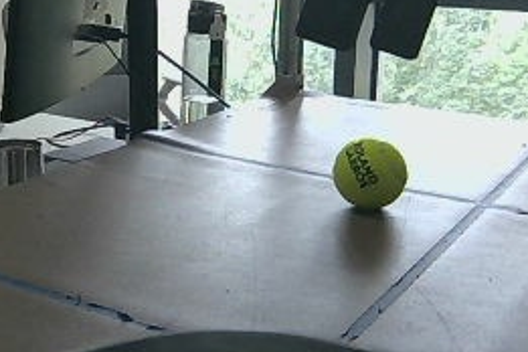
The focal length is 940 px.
Looking at the picture, what's the actual width of the tennis ball?
2.6 inches

So how far away from us is the tennis ball in this picture?
34.2 inches

